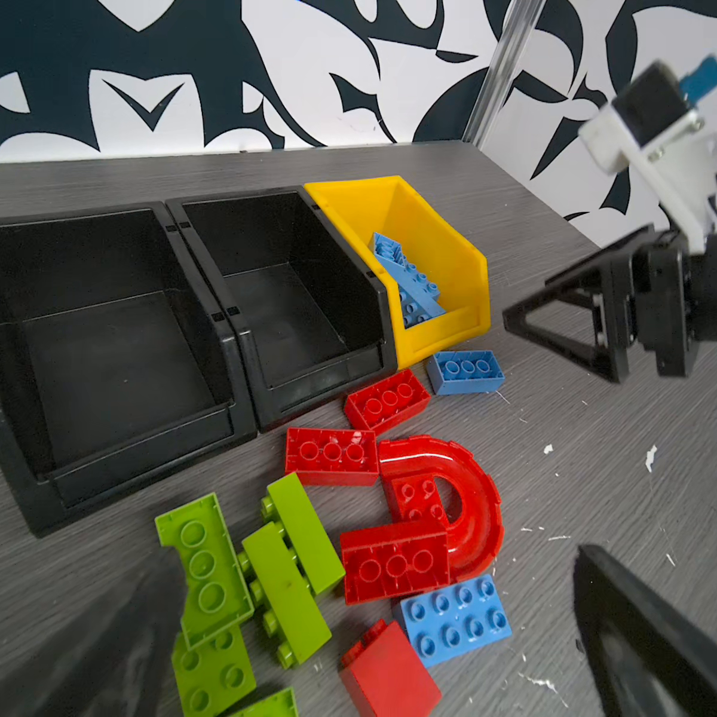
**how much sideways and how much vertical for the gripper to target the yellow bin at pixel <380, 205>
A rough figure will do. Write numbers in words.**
right: fifteen millimetres; up: fifteen millimetres

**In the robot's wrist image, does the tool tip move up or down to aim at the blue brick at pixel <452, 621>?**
down

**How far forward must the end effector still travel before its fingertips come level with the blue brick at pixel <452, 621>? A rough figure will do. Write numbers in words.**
eighty-two millimetres

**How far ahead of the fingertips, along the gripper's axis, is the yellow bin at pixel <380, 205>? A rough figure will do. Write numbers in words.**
four hundred two millimetres

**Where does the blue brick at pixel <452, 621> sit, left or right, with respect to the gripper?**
right

